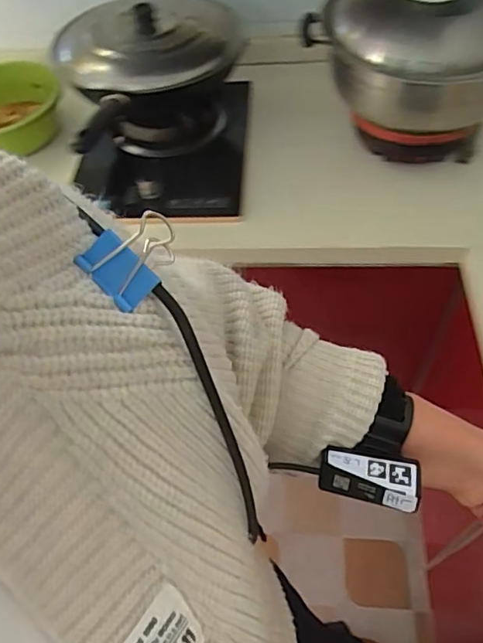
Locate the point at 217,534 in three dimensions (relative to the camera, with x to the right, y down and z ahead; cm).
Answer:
(-1.0, 9.1, 22.5)

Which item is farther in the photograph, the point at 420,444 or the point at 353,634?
the point at 353,634

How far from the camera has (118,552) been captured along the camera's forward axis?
0.211 meters

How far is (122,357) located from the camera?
204mm

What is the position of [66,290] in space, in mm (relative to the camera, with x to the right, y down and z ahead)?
(-68, -12, 202)

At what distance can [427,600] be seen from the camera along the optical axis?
120.5cm

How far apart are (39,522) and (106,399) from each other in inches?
1.95

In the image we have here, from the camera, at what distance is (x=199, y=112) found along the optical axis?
3.015ft

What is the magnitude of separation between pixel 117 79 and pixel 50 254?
736 millimetres

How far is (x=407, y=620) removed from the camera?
3.846ft

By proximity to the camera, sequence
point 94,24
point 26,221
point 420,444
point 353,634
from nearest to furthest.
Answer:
1. point 26,221
2. point 420,444
3. point 94,24
4. point 353,634

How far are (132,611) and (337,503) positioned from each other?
46.05 inches

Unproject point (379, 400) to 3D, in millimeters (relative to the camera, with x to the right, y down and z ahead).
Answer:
(101, 58, 385)

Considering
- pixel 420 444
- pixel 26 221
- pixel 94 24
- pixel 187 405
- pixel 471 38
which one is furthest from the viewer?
pixel 94 24

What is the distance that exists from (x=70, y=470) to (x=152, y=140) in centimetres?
84.8

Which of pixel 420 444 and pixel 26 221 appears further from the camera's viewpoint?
pixel 420 444

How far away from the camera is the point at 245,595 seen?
23.6 centimetres

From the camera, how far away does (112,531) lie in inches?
8.28

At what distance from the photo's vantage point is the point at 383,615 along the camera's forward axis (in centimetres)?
117.1

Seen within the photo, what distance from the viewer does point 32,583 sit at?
0.187m

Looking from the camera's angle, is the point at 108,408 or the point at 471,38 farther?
the point at 471,38

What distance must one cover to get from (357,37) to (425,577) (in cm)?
114.4

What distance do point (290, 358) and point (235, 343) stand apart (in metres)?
0.065
